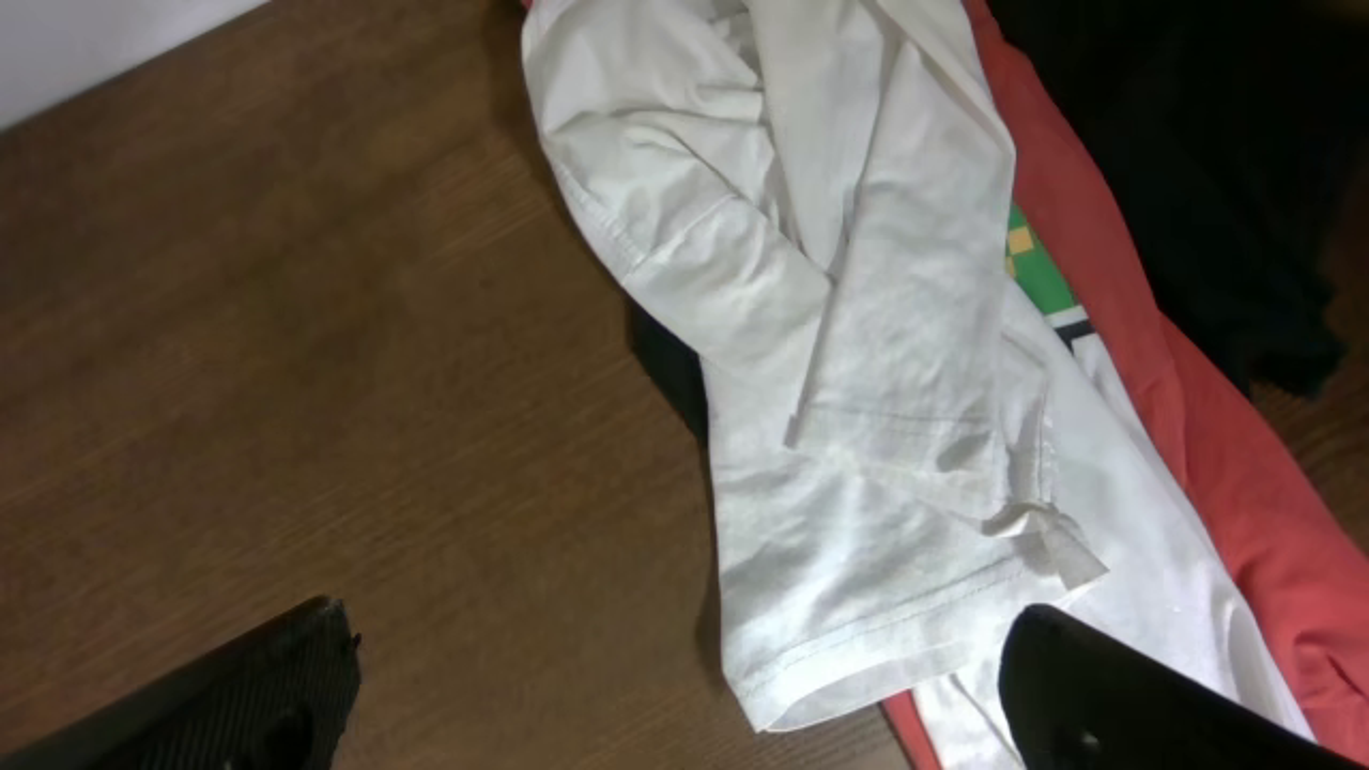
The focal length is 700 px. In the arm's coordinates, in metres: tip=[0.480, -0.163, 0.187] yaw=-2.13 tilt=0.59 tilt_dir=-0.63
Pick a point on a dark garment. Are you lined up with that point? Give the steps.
Dark garment: at (1209, 93)
Where the gripper would land: (658, 540)
Gap right in the picture ≈ 0.240 m
Gap up in the picture ≈ 0.195 m
Picture right, in the arm's axes = (cos(yaw), sin(yaw)) = (cos(-2.13), sin(-2.13)) = (-0.531, -0.848)
Picture up, in the arm's axes = (-sin(yaw), cos(yaw)) = (0.848, -0.531)
Move = gap right × picture right + gap up × picture up = 0.240 × (-0.531, -0.848) + 0.195 × (0.848, -0.531) = (0.038, -0.307) m
Goal = tip + move = (0.480, -0.163) + (0.038, -0.307) = (0.518, -0.470) m
Length of the move = √(0.038² + (-0.307)²) = 0.309 m
Lined up (within 0.02 m)? 0.309 ≥ 0.02, so no
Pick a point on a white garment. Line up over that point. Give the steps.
White garment: at (786, 195)
Where the gripper would land: (658, 540)
Gap right in the picture ≈ 0.049 m
Gap up in the picture ≈ 0.135 m
Picture right, in the arm's axes = (cos(yaw), sin(yaw)) = (cos(-2.13), sin(-2.13)) = (-0.531, -0.848)
Picture up, in the arm's axes = (-sin(yaw), cos(yaw)) = (0.848, -0.531)
Move = gap right × picture right + gap up × picture up = 0.049 × (-0.531, -0.848) + 0.135 × (0.848, -0.531) = (0.088, -0.113) m
Goal = tip + move = (0.480, -0.163) + (0.088, -0.113) = (0.568, -0.276) m
Length of the move = √(0.088² + (-0.113)²) = 0.143 m
Lined up before moving (within 0.02 m)? 0.143 ≥ 0.02, so no
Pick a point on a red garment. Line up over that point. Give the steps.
Red garment: at (1295, 563)
Where the gripper would land: (658, 540)
Gap right in the picture ≈ 0.243 m
Gap up in the picture ≈ -0.006 m
Picture right, in the arm's axes = (cos(yaw), sin(yaw)) = (cos(-2.13), sin(-2.13)) = (-0.531, -0.848)
Picture up, in the arm's axes = (-sin(yaw), cos(yaw)) = (0.848, -0.531)
Move = gap right × picture right + gap up × picture up = 0.243 × (-0.531, -0.848) + (-0.006) × (0.848, -0.531) = (-0.134, -0.203) m
Goal = tip + move = (0.480, -0.163) + (-0.134, -0.203) = (0.346, -0.366) m
Length of the move = √((-0.134)² + (-0.203)²) = 0.243 m
Lined up before moving (within 0.02 m)? 0.243 ≥ 0.02, so no
